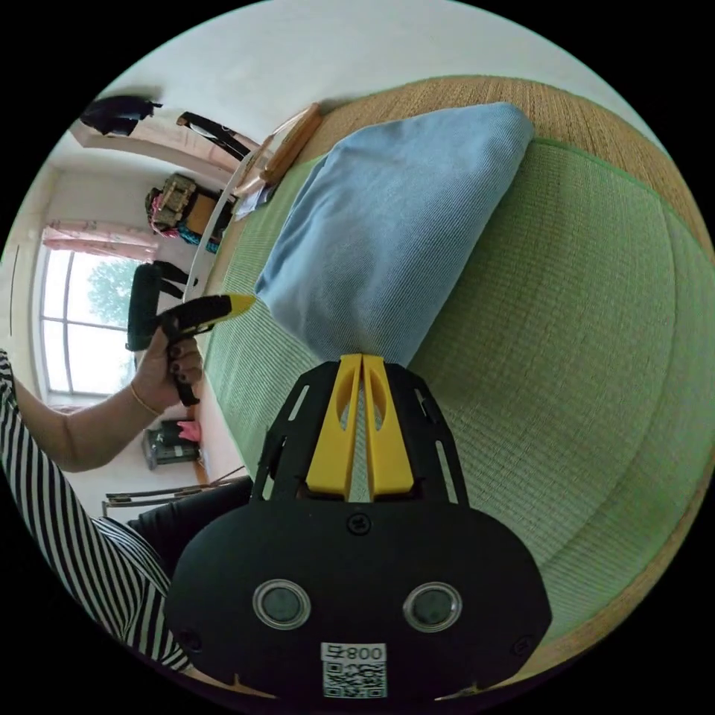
### Checking: how far is the surface at column 436, row 545 from my camera right now?
1) 104 mm
2) 64 mm
3) 39 mm
3

### From the camera's viewpoint, is the surface at column 399, row 532 closer in than the surface at column 414, row 455?
1) Yes
2) No
1

### What's the as-the-crow-flies distance from the surface at column 436, row 545 to the surface at column 459, row 296?
1) 147 mm
2) 39 mm
3) 95 mm
4) 61 mm
1

### I want the one farther from the camera, the surface at column 327, row 511 or the surface at column 459, row 296.
1) the surface at column 327, row 511
2) the surface at column 459, row 296
2

### Tell me the distance from the viewpoint to the surface at column 363, row 507.
1) 49 mm
2) 83 mm
1

### Can you tell how far the surface at column 418, row 462 is from the camera?
1) 37 mm
2) 66 mm
2

### Estimate how far the surface at column 414, row 455 lies from the surface at column 418, row 462 in the physical scene.
3 mm

